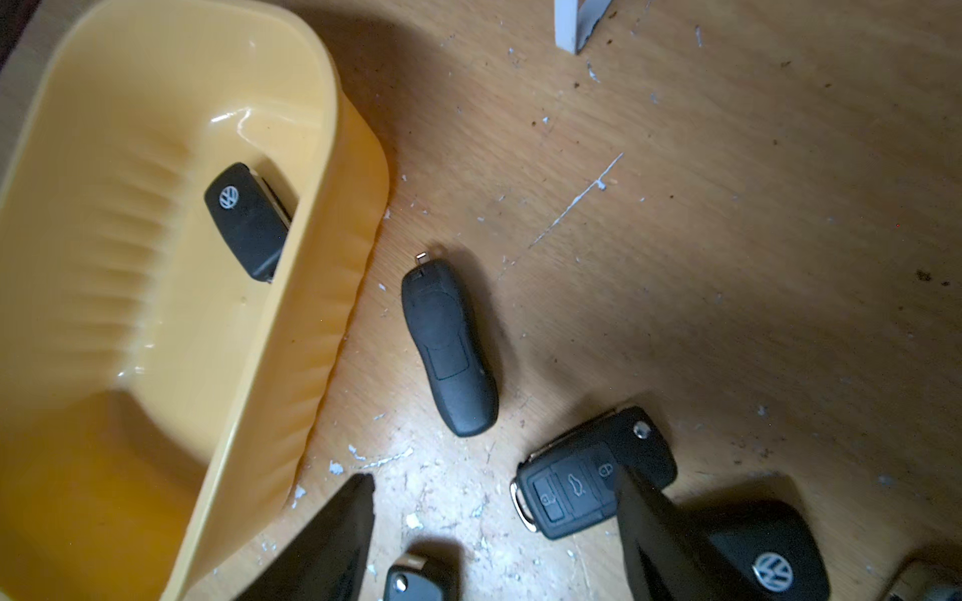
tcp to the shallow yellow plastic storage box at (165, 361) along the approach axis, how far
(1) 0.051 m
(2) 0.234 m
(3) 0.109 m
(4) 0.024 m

(3)

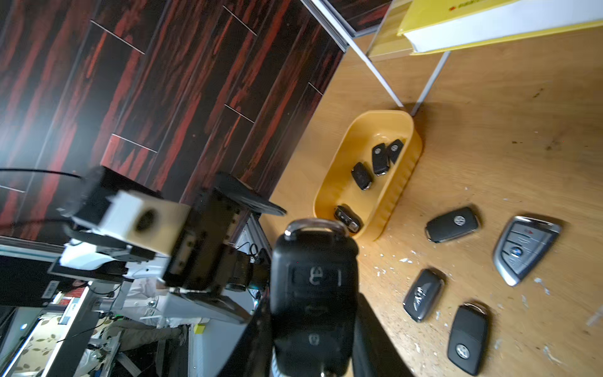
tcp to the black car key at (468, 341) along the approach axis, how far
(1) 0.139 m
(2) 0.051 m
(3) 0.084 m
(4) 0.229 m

(3)

